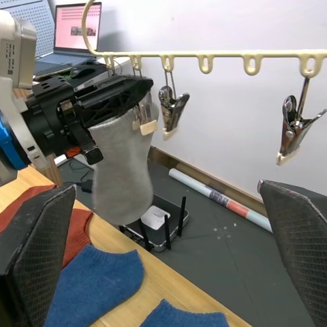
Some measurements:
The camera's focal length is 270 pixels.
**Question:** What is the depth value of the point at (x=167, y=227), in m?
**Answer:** Approximately 1.058 m.

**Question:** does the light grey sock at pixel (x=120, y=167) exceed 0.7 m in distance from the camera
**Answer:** Nope.

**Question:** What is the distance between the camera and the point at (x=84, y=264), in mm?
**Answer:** Roughly 356 mm from the viewpoint.

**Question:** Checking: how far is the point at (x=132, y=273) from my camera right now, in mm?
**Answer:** Depth: 348 mm.

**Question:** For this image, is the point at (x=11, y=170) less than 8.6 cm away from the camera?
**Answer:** Nope.

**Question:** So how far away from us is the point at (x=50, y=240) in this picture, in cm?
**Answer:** The point at (x=50, y=240) sits about 7.6 cm away.

